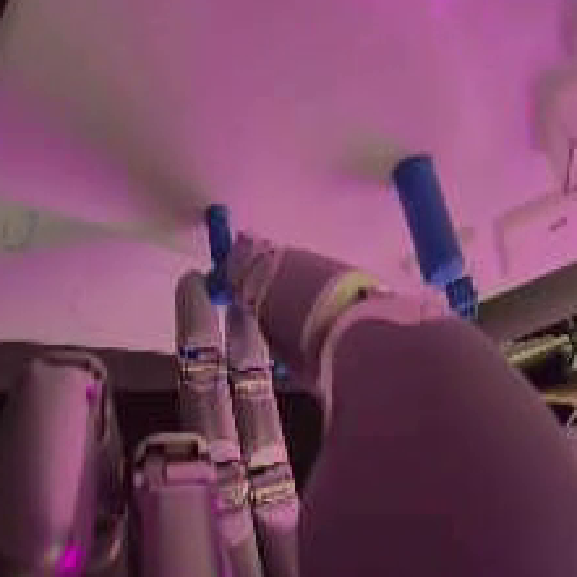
the surface at (515,215) vs the surface at (385,82) nearer = surface at (385,82)
the surface at (108,251)–the surface at (575,137) distance (cm) = 19.5
the surface at (575,137) distance to camera (cm) = 11.4
spatial distance the surface at (385,82) to the surface at (439,197) (cm) = 3.8
the surface at (228,56) range from camera (cm) = 9.1
depth difference (the surface at (108,251) farther than the surface at (552,71)) (cm) = 3.5
straight-line distance the surface at (552,71) to the surface at (228,56) (cm) = 11.4
lens-to-surface at (439,197) distance (cm) = 12.1
